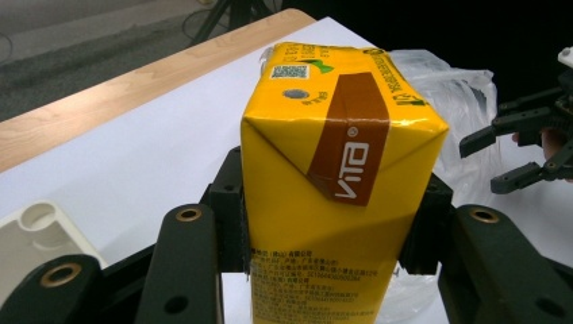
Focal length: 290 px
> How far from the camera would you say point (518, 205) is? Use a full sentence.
The range from the camera to point (518, 205) is 37.3 cm.
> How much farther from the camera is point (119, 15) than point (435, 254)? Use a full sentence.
The distance from the camera to point (119, 15) exceeds that to point (435, 254) by 141.9 cm.
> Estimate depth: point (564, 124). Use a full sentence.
Seen from the camera, point (564, 124) lies at a depth of 28.3 cm.
